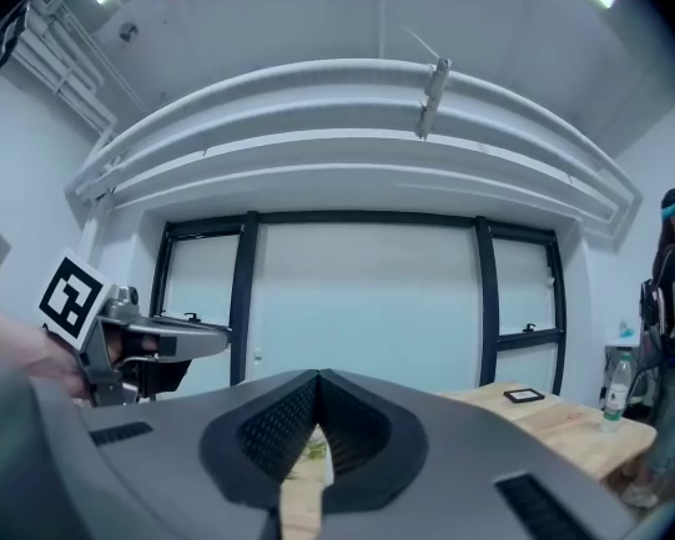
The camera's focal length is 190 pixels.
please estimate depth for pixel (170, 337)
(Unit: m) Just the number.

0.128

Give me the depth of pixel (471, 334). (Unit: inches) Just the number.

44.5

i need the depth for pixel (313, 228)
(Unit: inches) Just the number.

51.9

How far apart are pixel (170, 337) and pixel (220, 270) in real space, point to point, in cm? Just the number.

132.2

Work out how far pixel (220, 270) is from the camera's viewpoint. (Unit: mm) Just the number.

1238

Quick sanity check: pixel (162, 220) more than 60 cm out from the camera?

Yes.

